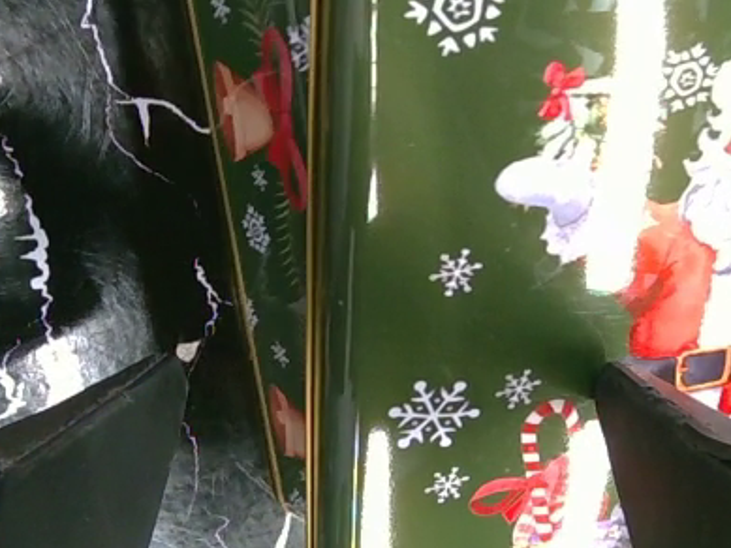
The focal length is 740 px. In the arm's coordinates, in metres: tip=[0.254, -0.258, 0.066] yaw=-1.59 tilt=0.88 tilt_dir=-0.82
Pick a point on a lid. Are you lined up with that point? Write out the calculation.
Lid: pixel (669, 130)
Spot straight below the gripper: (389, 383)
Gap right in the image: about 0.033 m
Gap up in the image: about 0.052 m
Image right, in the arm's axes = (cos(yaw), sin(yaw)) = (cos(-1.59), sin(-1.59)) = (-0.019, -1.000)
Image up, in the arm's axes = (-sin(yaw), cos(yaw)) = (1.000, -0.019)
Move = gap right * image right + gap up * image up = 0.033 * (-0.019, -1.000) + 0.052 * (1.000, -0.019) = (0.051, -0.034) m
New position = tip + move = (0.254, -0.258) + (0.051, -0.034) = (0.305, -0.292) m
Length of the move = sqrt(0.051^2 + (-0.034)^2) = 0.061 m
Lined up (within 0.02 m)? 0.061 >= 0.02, so no
